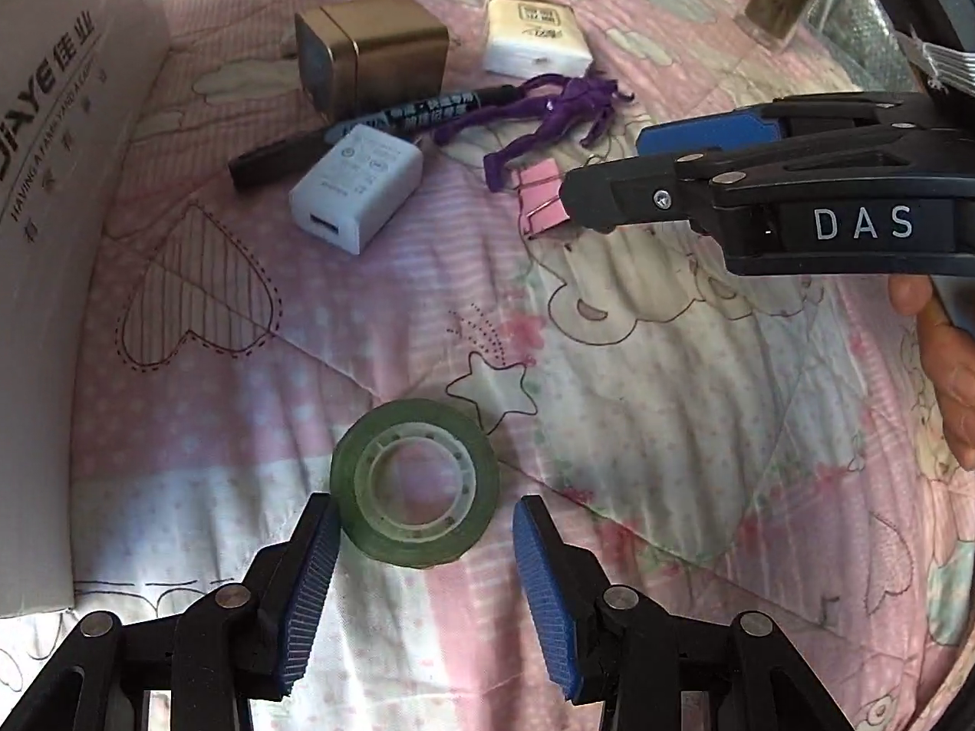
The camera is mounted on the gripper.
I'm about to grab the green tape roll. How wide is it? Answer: 4.9 centimetres
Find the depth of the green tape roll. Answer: 12.8 centimetres
